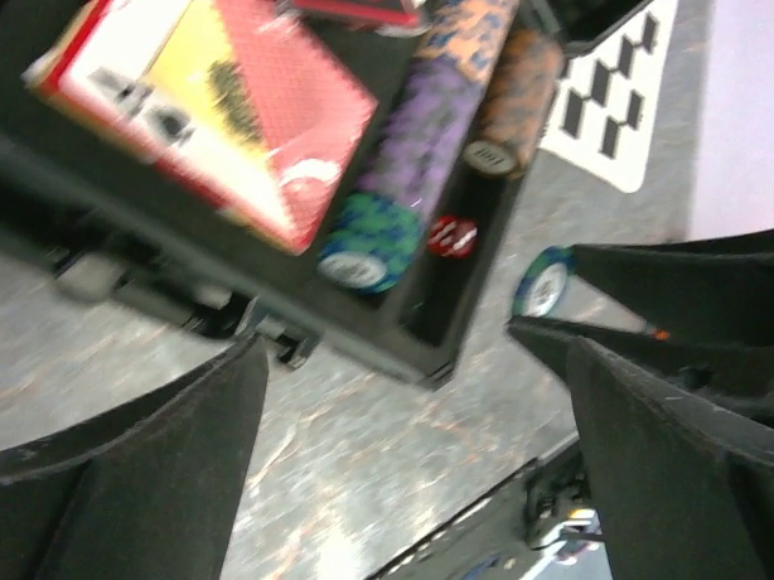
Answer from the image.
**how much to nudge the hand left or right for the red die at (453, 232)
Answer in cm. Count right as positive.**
+1.8

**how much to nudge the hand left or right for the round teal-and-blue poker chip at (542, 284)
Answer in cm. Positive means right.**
+5.0

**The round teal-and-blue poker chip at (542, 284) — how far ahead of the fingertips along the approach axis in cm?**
5.7

